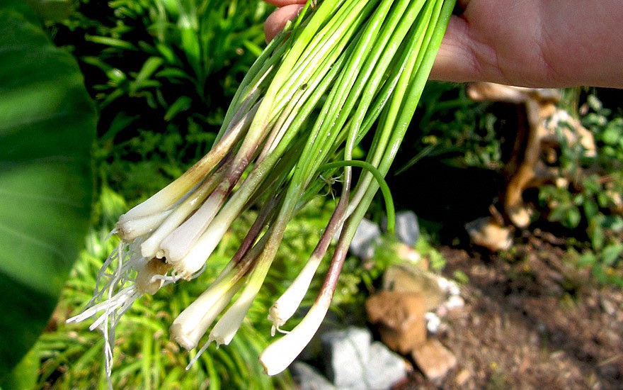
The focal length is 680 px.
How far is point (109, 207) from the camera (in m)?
0.941
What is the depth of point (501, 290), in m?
1.035
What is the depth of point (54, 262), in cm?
61.0
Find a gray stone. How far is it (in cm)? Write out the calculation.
Pixel: (365, 240)
Edge pixels: (359, 257), (372, 221)
Size in the image = √((372 − 359)² + (257 − 221)²) = 38 px
Physical size ≈ 6.0 cm
Distance from the camera = focal length × physical size / size in the image = 680 × 6.0 / 38 = 107.4 cm
